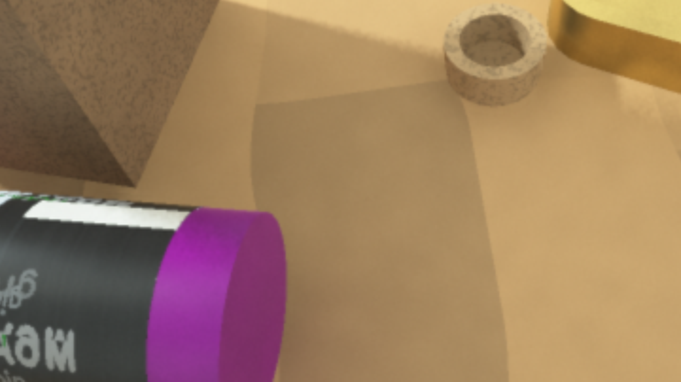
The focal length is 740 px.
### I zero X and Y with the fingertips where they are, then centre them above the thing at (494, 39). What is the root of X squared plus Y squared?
About 135 mm

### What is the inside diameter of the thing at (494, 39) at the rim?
About 21 mm

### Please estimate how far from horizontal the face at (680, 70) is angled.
About 90 degrees

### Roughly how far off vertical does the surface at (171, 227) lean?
About 64 degrees

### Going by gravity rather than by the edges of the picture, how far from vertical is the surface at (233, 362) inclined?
About 0 degrees

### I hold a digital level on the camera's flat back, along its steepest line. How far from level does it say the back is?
About 32 degrees

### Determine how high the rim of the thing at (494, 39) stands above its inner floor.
About 11 mm

